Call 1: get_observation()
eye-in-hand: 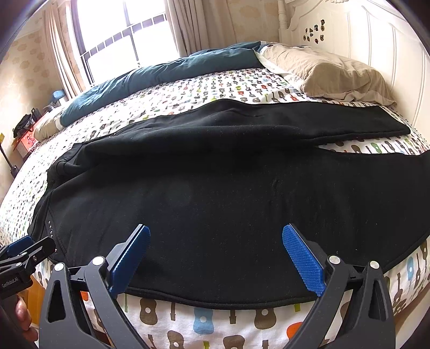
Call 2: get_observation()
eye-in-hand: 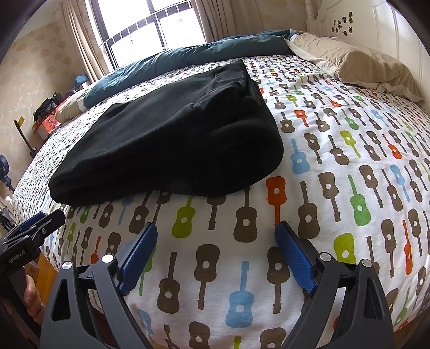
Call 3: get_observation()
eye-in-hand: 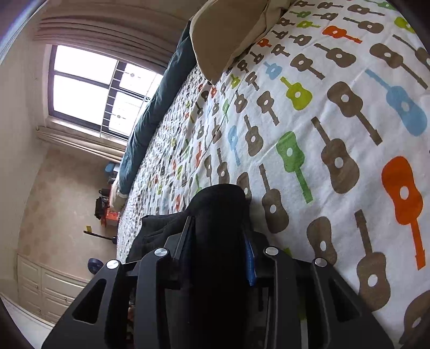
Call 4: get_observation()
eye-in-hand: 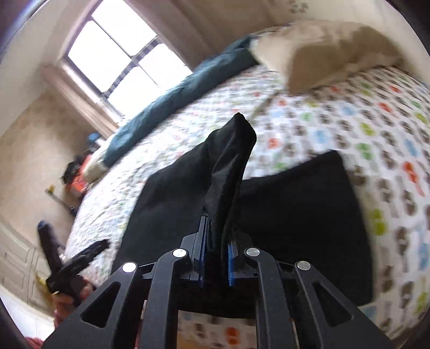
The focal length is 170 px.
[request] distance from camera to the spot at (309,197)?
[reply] 15.2 centimetres
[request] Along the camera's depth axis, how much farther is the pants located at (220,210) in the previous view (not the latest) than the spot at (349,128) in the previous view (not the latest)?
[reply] 4.3 centimetres
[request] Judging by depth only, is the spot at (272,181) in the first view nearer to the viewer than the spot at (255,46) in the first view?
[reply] yep
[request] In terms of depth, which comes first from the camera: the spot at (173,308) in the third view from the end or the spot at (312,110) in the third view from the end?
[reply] the spot at (173,308) in the third view from the end
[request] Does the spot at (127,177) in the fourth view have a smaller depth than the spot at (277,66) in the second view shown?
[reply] nope
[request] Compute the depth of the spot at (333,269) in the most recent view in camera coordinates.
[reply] 10.3 centimetres
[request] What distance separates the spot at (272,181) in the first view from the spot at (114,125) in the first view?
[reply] 45.7 centimetres
